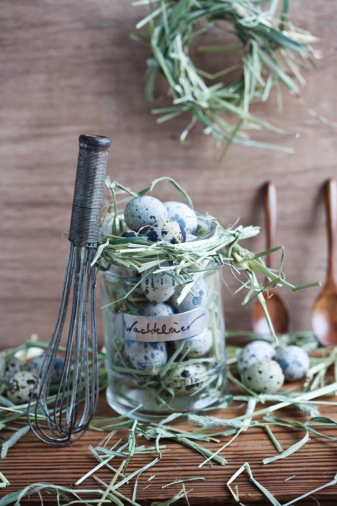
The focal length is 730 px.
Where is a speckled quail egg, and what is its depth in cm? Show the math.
Location: (144, 212)
Edge pixels: (124, 217), (165, 207)
Apparent size = sqrt((165 - 124)**2 + (217 - 207)**2) = 42 px
Actual size ~ 3.0 cm
Distance from the camera = focal length * actual size / apparent size = 730 * 3.0 / 42 = 52.1 cm
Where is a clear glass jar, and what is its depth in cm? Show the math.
Location: (162, 343)
Edge pixels: (150, 275), (175, 411)
Apparent size = sqrt((175 - 150)**2 + (411 - 275)**2) = 138 px
Actual size ~ 10.3 cm
Distance from the camera = focal length * actual size / apparent size = 730 * 10.3 / 138 = 54.5 cm
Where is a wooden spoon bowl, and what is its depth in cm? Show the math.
Location: (273, 313)
Edge pixels: (266, 334), (277, 290)
Apparent size = sqrt((277 - 266)**2 + (334 - 290)**2) = 45 px
Actual size ~ 4.3 cm
Distance from the camera = focal length * actual size / apparent size = 730 * 4.3 / 45 = 69.8 cm
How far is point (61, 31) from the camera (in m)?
0.651
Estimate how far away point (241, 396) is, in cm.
58.1
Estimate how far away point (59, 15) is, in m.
0.648
